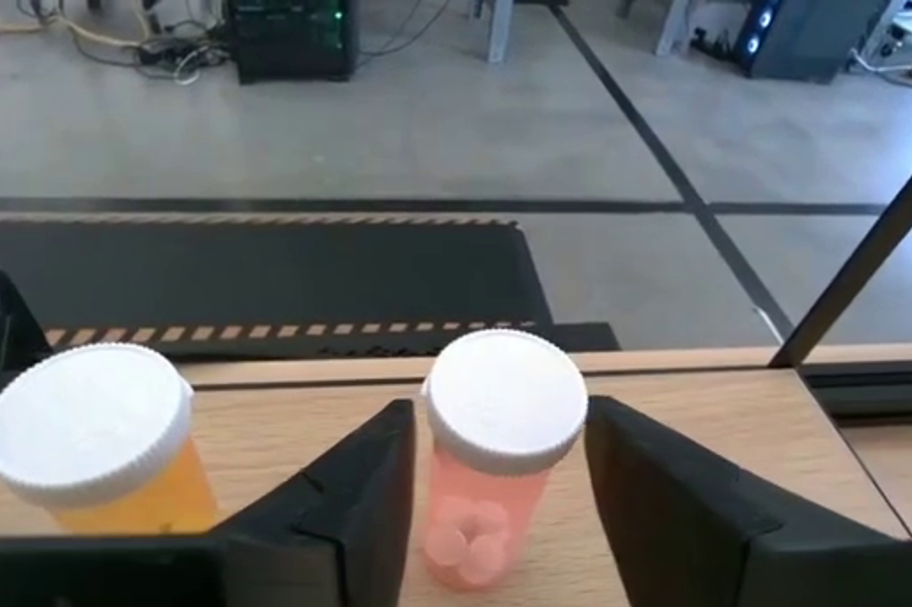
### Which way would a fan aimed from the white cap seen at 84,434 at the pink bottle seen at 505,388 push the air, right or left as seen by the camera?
right

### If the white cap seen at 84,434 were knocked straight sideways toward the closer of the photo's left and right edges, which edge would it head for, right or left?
left

